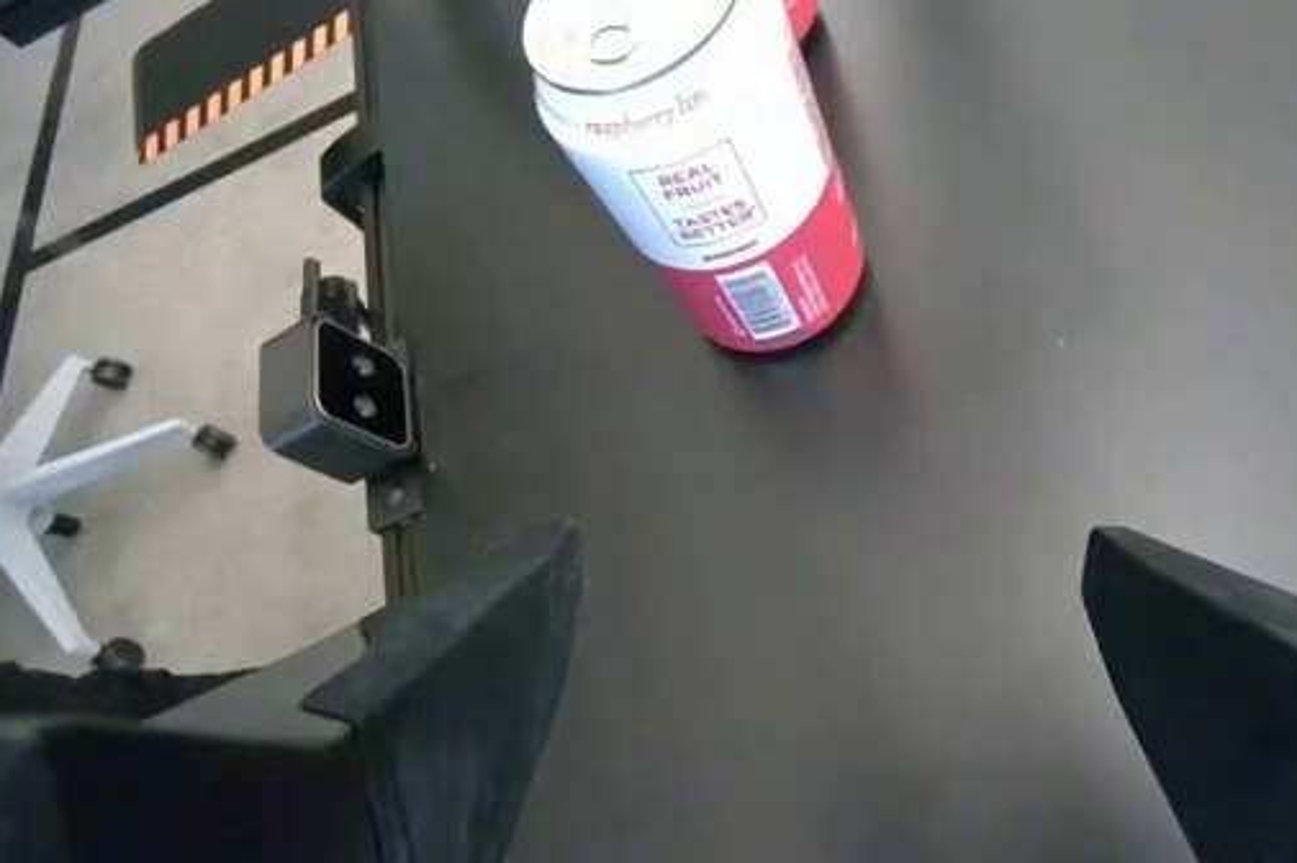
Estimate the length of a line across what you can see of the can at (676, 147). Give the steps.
True size ≈ 6.1 cm
Endpoints: (585, 178), (812, 102)
Size in the image = sqrt((812 - 585)^2 + (178 - 102)^2) = 239 px
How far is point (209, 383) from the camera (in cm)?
160.9
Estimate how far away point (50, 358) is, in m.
1.815
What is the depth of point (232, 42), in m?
2.133
